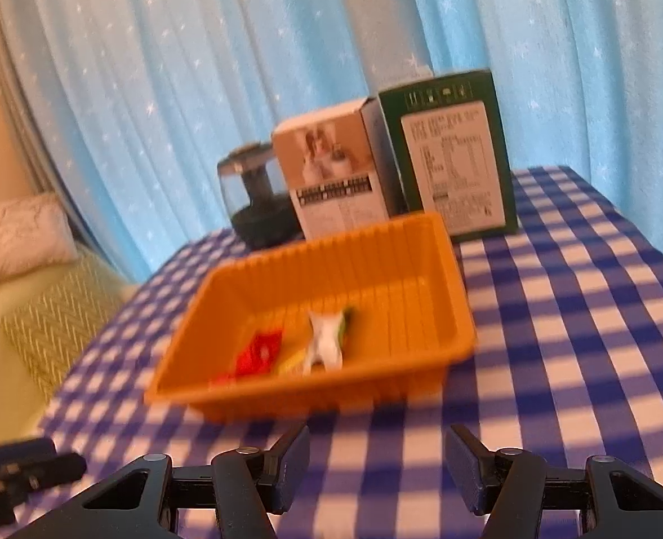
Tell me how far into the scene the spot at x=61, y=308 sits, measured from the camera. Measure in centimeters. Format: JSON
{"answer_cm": 116.4}

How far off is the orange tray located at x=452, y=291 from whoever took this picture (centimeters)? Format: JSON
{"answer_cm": 31.4}

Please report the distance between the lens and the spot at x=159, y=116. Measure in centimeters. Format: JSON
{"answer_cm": 103.5}

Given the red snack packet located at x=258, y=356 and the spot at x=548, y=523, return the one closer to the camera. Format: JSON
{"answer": "spot at x=548, y=523"}

